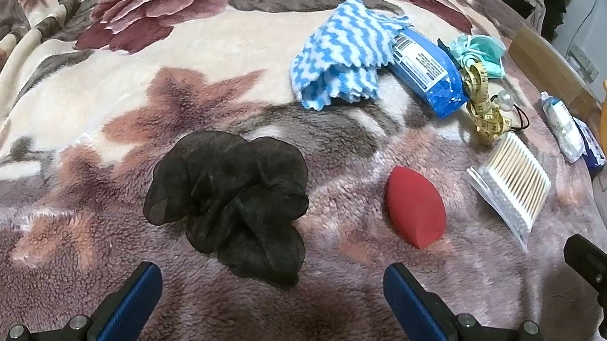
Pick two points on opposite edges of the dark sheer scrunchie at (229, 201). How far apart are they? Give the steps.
Actual size ≈ 6.6 cm
Edge pixels: (217, 257), (247, 140)
Size in the image = sqrt((247 - 217)^2 + (257 - 140)^2) = 121 px
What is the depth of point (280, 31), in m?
0.301
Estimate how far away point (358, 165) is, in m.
0.182
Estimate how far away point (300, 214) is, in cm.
13.7
